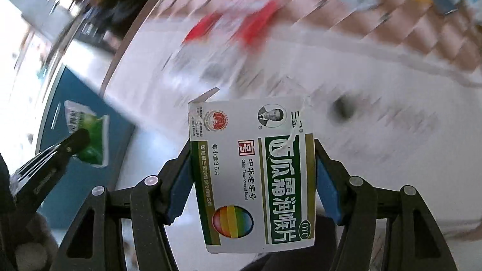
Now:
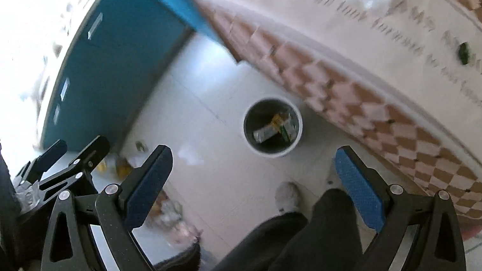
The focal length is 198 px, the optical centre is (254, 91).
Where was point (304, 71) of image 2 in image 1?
hidden
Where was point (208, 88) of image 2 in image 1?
[167, 157]
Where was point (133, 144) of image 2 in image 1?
hidden
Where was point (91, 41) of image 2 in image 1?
[55, 130]
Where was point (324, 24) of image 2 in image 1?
[179, 127]
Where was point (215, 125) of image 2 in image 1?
hidden
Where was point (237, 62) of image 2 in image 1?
hidden
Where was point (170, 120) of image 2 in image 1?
hidden
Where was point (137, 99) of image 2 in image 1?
[109, 174]
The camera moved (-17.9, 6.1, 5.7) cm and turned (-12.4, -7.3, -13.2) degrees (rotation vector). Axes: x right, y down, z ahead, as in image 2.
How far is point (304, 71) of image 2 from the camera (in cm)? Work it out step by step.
In image 1: hidden, so can't triangulate
Depth by eye ≈ 34.6 cm
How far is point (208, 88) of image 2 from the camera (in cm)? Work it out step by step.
In image 1: (167, 157)
Lens distortion: too large to triangulate
Depth by eye ≈ 119.8 cm
